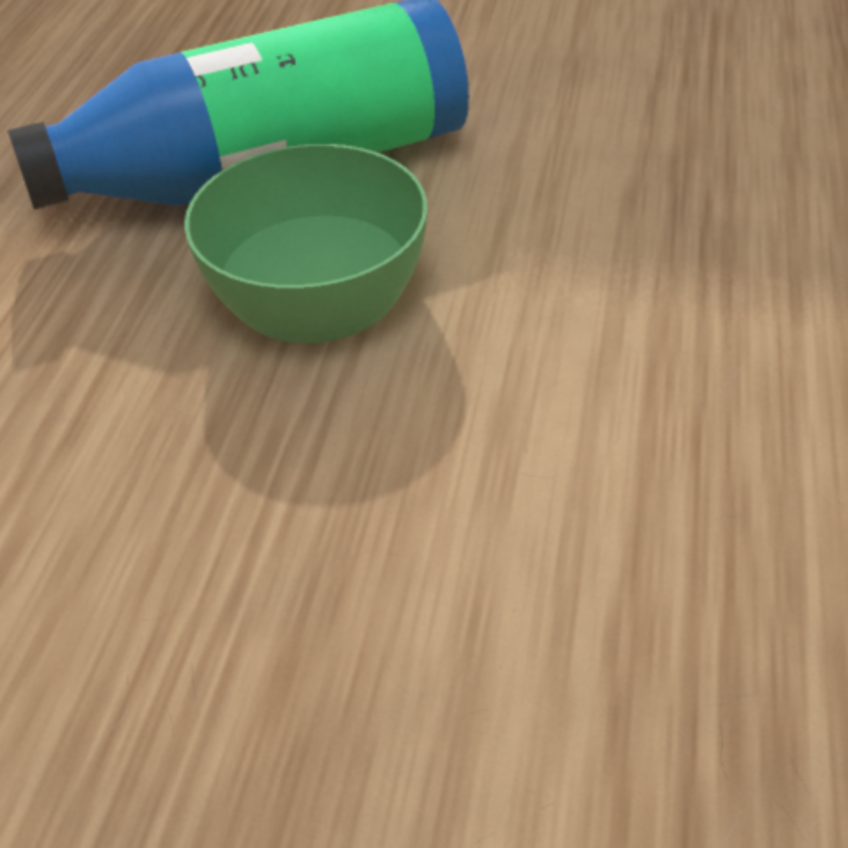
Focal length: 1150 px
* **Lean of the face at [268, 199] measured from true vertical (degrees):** 19
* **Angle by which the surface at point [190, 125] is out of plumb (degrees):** 32
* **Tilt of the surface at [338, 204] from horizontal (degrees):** 67
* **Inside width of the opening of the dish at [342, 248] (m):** 0.079
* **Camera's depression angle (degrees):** 46
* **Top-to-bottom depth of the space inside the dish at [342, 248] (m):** 0.026
